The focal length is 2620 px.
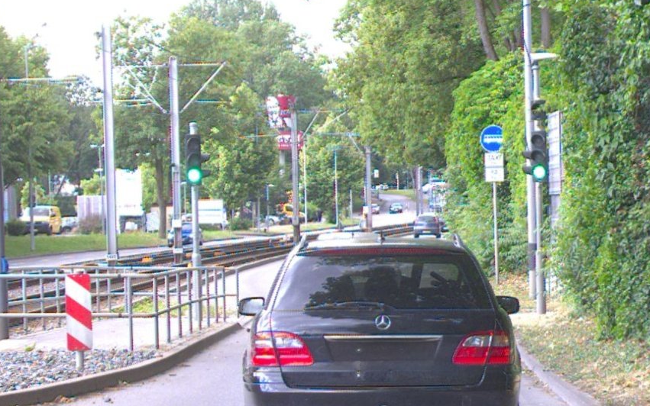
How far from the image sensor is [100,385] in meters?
24.2

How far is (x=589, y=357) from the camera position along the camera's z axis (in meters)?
28.2

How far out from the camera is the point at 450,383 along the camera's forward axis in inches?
610

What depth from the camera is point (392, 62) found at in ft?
261

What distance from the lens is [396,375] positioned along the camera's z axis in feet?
51.2

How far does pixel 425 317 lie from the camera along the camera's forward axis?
1559 cm

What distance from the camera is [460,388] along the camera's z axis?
1553 cm

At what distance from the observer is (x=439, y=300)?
16468 mm

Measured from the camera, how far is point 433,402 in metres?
15.5
